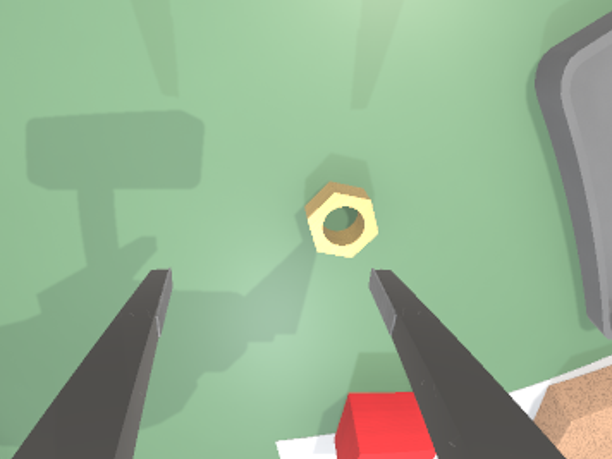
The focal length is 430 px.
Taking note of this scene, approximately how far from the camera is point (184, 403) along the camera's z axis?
8.79 inches

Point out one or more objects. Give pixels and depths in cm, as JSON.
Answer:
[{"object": "cube", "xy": [382, 444], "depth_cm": 19.6}, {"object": "nut", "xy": [349, 234], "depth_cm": 17.8}]

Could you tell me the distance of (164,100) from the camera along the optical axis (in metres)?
0.154

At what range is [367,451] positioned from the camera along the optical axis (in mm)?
191

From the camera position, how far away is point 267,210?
17.7 centimetres

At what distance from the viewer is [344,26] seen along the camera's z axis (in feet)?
0.487

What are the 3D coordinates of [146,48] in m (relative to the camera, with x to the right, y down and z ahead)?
(-0.059, -0.069, 0.144)

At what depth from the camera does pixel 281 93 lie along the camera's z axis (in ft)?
0.516

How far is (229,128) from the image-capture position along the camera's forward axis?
161 mm

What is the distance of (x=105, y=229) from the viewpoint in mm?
174

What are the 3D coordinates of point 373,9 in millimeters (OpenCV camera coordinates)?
(28, -82, 146)
